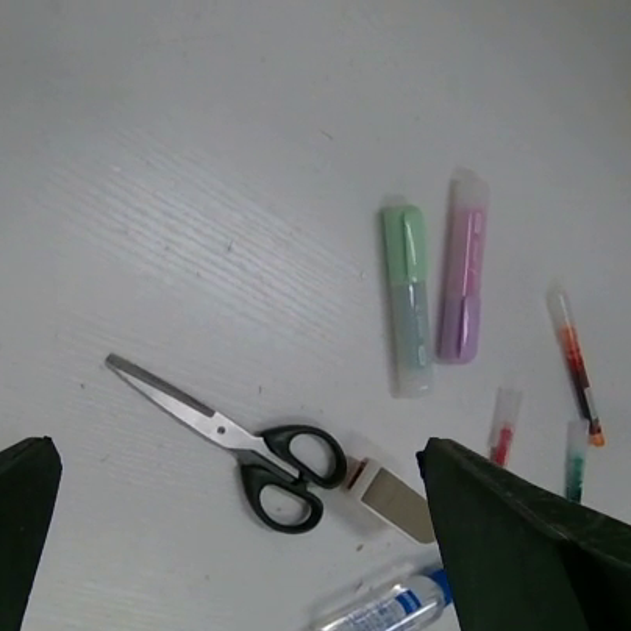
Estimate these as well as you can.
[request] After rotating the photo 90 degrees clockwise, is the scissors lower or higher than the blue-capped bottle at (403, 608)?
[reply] higher
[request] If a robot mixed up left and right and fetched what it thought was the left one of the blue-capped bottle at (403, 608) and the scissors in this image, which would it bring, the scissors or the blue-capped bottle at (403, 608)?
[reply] the blue-capped bottle
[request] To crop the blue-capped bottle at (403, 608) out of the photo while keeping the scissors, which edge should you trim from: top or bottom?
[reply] bottom
